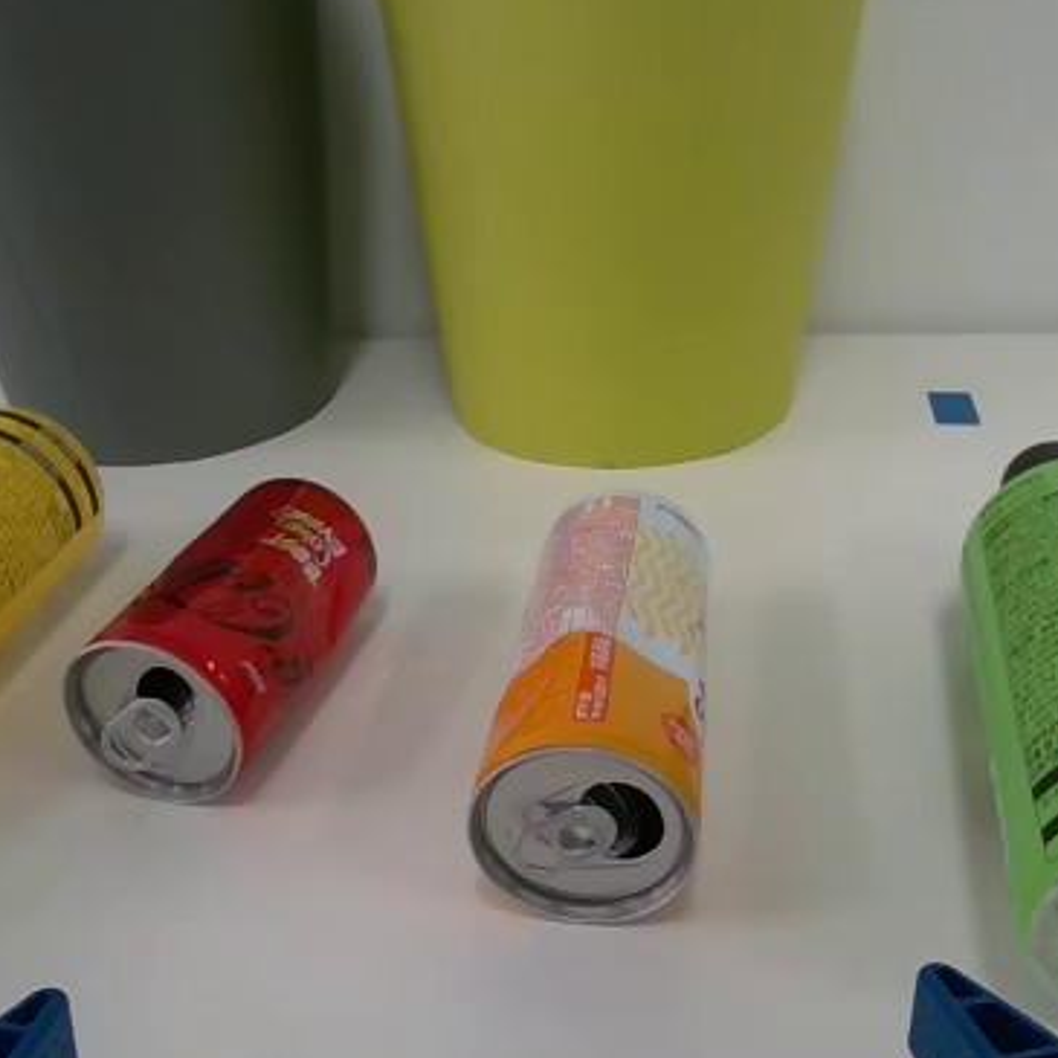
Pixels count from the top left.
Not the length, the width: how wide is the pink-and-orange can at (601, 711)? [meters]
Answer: My estimate is 0.048 meters.
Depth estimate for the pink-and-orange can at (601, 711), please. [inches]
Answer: Roughly 10.0 inches.
